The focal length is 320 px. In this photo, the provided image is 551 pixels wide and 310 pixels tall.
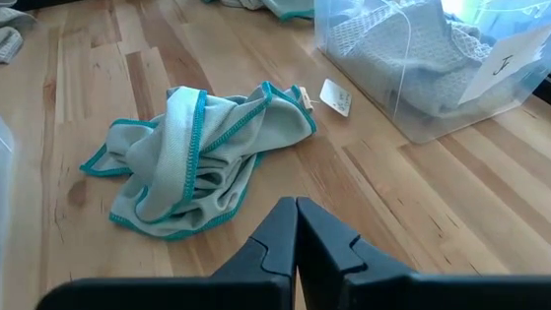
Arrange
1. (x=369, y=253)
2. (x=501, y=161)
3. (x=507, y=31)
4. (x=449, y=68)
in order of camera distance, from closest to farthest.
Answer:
(x=369, y=253)
(x=507, y=31)
(x=449, y=68)
(x=501, y=161)

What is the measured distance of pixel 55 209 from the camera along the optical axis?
0.273 meters

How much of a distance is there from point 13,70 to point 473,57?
0.530 m

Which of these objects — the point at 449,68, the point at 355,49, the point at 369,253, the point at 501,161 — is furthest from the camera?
the point at 355,49

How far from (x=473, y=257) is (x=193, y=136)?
0.227m

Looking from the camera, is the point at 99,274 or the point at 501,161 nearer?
the point at 99,274

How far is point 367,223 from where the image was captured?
0.263m

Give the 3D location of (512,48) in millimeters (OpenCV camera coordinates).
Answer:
(176, -79, 241)

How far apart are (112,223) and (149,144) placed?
3.43 inches

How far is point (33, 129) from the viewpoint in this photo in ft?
1.113

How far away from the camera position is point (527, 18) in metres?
0.216

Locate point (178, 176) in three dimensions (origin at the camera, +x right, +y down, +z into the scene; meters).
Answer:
(-0.064, 0.014, 0.208)

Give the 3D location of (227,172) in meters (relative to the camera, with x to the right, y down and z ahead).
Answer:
(-0.040, 0.015, 0.262)

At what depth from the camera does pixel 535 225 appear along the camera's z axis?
258 millimetres

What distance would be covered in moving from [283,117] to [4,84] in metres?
0.370

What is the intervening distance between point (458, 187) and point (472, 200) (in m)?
0.015

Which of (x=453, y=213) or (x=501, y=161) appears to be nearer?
(x=453, y=213)

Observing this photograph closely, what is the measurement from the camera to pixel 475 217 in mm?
265

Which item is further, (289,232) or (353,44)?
(353,44)

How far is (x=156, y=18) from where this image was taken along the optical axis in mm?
503

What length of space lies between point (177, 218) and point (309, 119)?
152mm

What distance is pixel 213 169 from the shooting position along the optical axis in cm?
24.8

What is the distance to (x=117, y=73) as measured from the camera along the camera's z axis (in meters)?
0.407
